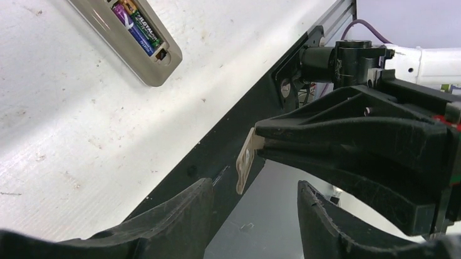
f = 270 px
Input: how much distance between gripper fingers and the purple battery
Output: 0.173 metres.
